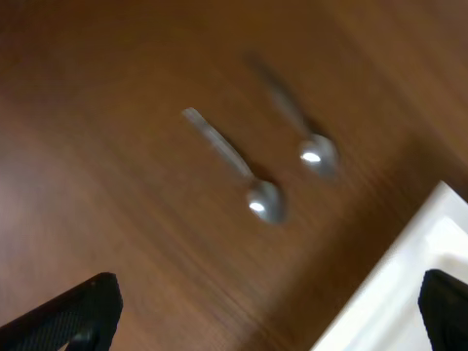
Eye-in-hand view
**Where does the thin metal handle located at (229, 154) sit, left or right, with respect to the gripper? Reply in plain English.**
Left.

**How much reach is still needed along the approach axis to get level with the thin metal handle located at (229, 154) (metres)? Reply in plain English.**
Looks like 0.20 metres.

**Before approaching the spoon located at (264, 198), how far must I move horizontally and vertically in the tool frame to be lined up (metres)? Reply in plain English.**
Go 0.01 metres to the left and 0.07 metres down.

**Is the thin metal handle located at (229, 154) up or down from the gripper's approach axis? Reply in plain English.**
The gripper should go down.

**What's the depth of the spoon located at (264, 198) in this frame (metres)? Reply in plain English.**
I'd estimate 0.29 metres.

